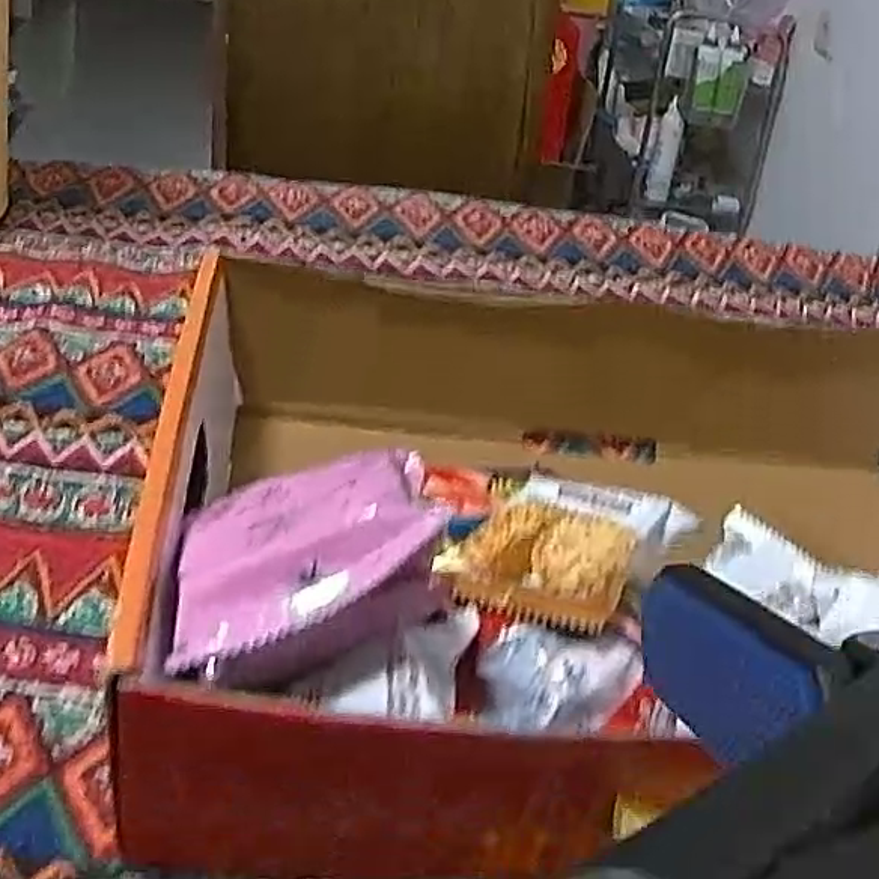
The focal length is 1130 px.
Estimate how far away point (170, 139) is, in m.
3.050
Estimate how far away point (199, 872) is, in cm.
25.6
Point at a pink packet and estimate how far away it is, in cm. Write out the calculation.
Location: (307, 566)
Edges: (175, 624), (438, 507)
Span in pixels = sqrt((438 - 175)^2 + (624 - 507)^2) = 288 px
Actual span ≈ 6.8 cm
Depth = focal length * actual span / span in pixels = 1130 * 6.8 / 288 = 26.7 cm
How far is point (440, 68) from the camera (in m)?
1.185
